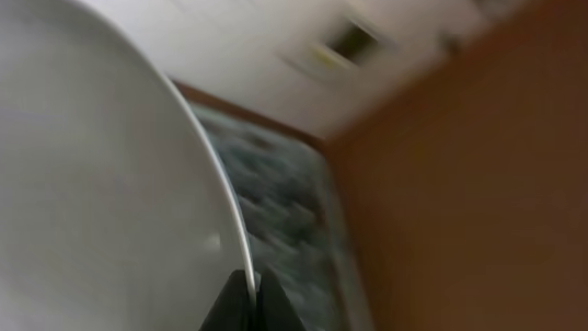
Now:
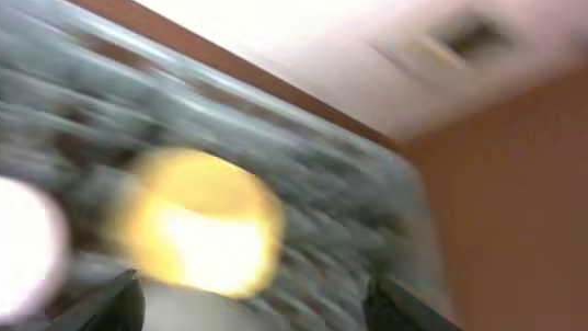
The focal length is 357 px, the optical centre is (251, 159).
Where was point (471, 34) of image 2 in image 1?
[353, 41]
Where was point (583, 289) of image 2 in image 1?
[447, 236]
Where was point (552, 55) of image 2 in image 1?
[423, 54]
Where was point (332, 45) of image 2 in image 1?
[239, 57]
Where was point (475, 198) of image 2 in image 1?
[374, 177]
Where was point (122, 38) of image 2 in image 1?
hidden
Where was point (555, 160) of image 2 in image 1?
[429, 137]
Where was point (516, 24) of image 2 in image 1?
[385, 30]
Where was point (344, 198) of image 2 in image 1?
[257, 185]
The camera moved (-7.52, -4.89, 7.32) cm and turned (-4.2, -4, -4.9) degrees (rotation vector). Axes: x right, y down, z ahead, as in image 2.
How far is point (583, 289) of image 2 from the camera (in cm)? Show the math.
Same point in image 1: (447, 236)
Lens distortion: small
Without the rotation = (447, 236) rotated by (4.2, 4, 4.9) degrees = (471, 229)
Parallax in x = 471 - 583 = -112 px
Pixels from centre = 471 - 251 = 220 px
Depth = (focal length × move right - pixels from centre × move ahead) / parallax = (357 × (-7.52) - 220 × 7.32) / (-112) = (-2684.64 - 1610.4) / (-112) = -4295.04 / (-112) = 38.3 cm
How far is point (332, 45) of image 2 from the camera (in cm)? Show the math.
Same point in image 1: (239, 57)
Lens distortion: small
Without the rotation = (239, 57) rotated by (4.2, 4, 4.9) degrees = (274, 28)
Parallax in x = 274 - 332 = -58 px
Pixels from centre = 274 - 251 = 23 px
Depth = (focal length × move right - pixels from centre × move ahead) / parallax = (357 × (-7.52) - 23 × 7.32) / (-58) = (-2684.64 - 168.36) / (-58) = -2853 / (-58) = 49.2 cm
